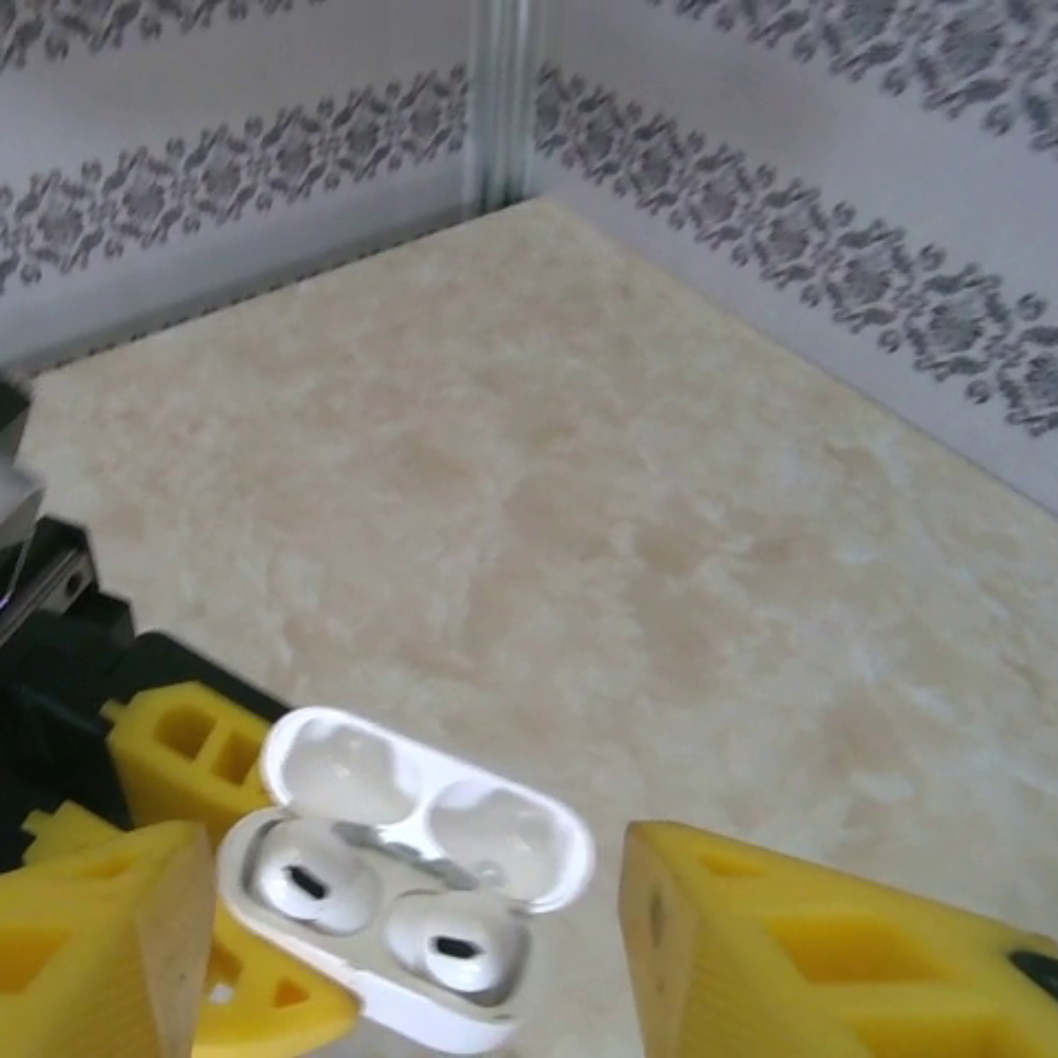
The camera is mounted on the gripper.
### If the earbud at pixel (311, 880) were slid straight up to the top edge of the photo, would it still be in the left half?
yes

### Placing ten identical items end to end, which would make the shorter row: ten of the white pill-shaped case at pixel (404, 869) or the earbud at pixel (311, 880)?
the earbud

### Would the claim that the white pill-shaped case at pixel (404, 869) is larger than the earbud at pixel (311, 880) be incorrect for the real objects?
no

